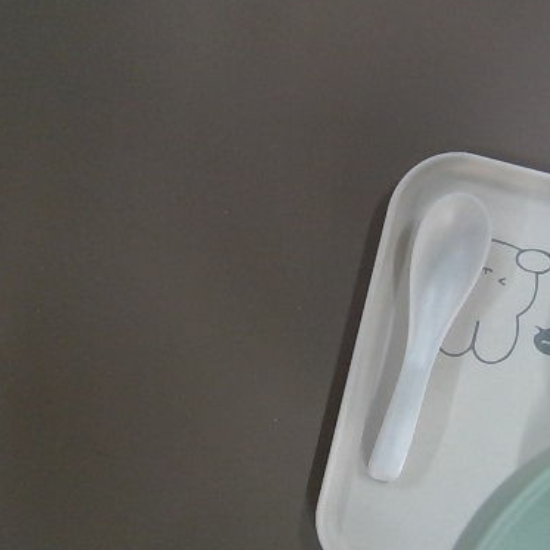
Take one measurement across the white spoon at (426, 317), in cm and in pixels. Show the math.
Real span ≈ 14.6 cm
Opposite edges: (374, 476), (468, 194)
Apparent span = √((468 − 374)² + (476 − 194)²) = 297 px
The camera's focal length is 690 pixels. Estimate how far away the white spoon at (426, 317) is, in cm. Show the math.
Distance = focal length × real span / apparent span = 690 × 14.6 / 297 = 33.9 cm
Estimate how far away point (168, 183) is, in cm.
34.2
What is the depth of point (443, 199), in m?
0.324
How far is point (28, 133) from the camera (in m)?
0.337
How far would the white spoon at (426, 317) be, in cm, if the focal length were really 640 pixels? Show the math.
Distance = focal length × real span / apparent span = 640 × 14.6 / 297 = 31.5 cm
